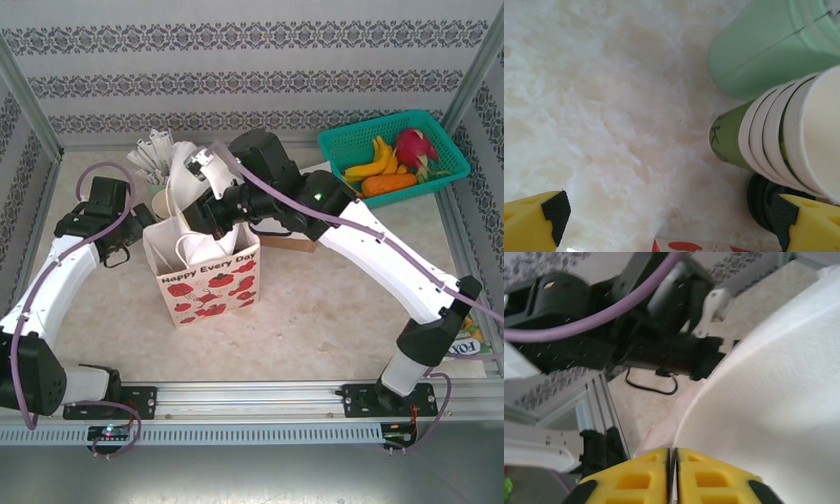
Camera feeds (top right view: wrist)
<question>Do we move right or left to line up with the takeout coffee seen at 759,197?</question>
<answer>right</answer>
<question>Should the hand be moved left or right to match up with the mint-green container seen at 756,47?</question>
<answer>right</answer>
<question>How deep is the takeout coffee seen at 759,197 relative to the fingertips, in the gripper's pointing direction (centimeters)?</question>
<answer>approximately 11.8 centimeters</answer>
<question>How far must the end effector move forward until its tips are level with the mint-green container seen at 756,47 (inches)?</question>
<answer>approximately 5.3 inches</answer>
